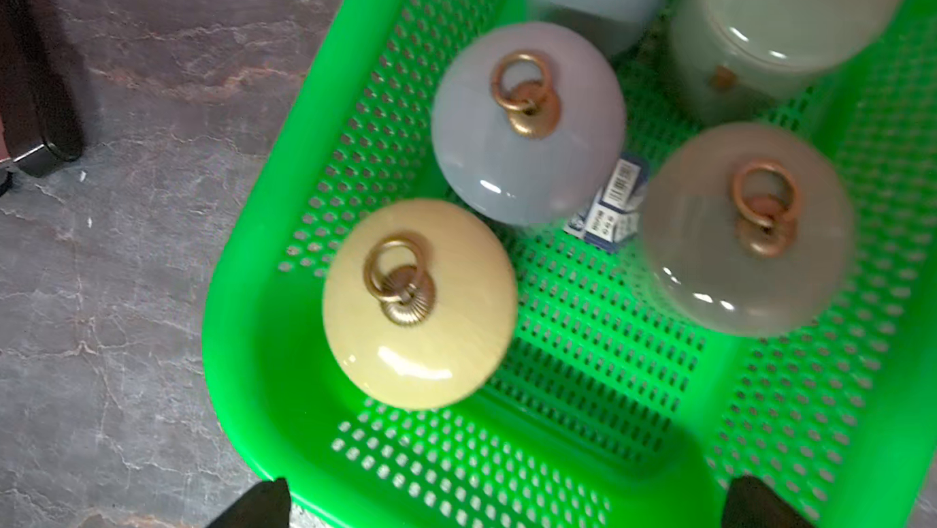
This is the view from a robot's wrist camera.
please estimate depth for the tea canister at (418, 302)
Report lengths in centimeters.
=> 17.3 centimetres
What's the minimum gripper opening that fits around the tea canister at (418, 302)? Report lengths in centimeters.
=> 7.8 centimetres
